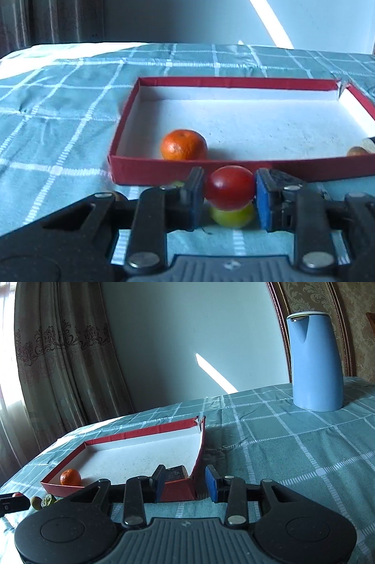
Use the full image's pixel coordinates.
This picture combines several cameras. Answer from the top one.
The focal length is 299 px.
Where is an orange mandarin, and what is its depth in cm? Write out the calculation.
Position in the image: (184, 145)
Endpoints: (160, 145), (206, 145)
Apparent size = 206 - 160 = 46 px
Real size ≈ 4.5 cm
Distance from the camera = focal length * real size / apparent size = 299 * 4.5 / 46 = 29.2 cm
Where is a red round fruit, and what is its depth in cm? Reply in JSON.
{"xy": [230, 187], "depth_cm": 13.8}
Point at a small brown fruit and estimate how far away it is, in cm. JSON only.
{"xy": [356, 151], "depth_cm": 29.8}
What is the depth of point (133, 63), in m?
0.54
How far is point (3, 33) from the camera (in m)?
0.71
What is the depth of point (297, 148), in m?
0.34
